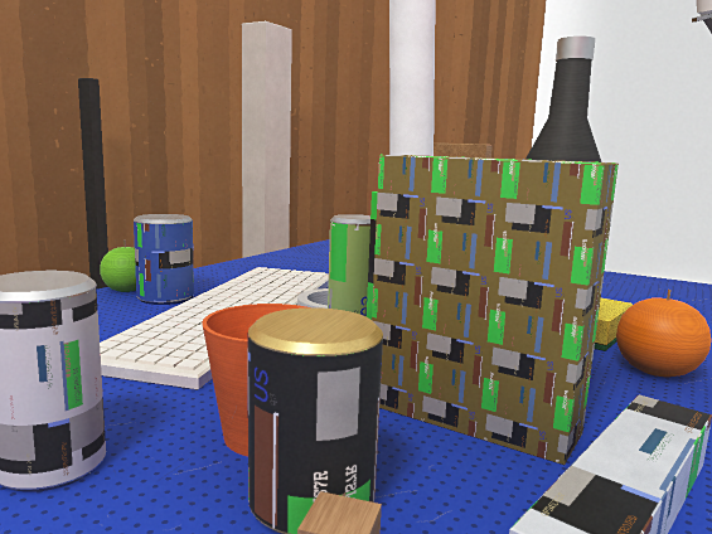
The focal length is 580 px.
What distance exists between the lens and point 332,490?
30.0cm

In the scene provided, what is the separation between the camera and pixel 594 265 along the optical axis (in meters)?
0.379

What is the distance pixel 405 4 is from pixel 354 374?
63.4cm

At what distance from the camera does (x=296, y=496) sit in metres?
0.299

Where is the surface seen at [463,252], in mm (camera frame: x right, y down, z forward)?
(75, -10, 411)

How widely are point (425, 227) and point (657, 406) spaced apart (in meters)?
0.201

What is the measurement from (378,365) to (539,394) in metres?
0.146

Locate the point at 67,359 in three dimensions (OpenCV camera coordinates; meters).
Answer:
(-0.166, 0.053, 0.330)

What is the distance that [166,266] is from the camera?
0.731m

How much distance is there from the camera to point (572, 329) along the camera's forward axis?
0.379 m

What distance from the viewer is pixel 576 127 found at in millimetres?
494

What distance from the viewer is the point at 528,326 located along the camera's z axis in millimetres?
394

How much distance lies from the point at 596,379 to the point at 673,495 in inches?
9.40

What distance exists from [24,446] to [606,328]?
0.549 metres

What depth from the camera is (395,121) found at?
2.692 feet

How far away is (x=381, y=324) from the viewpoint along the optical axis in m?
0.456

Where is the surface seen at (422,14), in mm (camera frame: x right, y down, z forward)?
(89, -336, 781)

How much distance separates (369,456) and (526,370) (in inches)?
5.57
